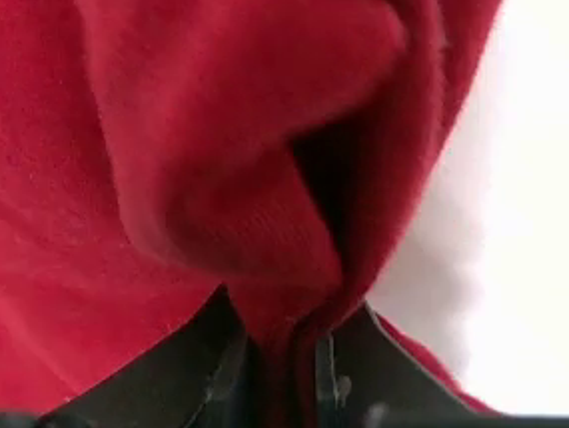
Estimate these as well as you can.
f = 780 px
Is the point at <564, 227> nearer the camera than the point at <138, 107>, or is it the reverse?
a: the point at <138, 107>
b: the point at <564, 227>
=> a
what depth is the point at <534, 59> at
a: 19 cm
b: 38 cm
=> a
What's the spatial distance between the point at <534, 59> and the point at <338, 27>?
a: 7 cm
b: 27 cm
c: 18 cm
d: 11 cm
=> d
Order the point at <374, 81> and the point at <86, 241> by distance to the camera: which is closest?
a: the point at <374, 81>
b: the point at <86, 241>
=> a
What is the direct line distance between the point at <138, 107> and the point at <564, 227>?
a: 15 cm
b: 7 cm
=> a
